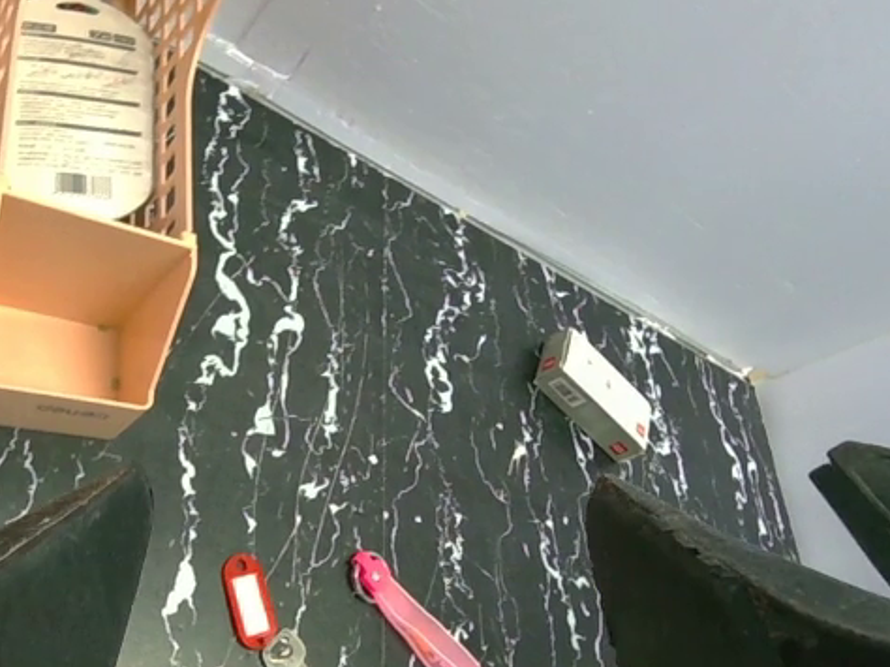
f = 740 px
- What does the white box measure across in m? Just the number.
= 0.057
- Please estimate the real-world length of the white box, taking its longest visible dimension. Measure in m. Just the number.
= 0.120
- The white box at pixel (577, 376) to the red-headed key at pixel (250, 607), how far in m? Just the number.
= 0.344
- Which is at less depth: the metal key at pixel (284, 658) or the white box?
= metal key
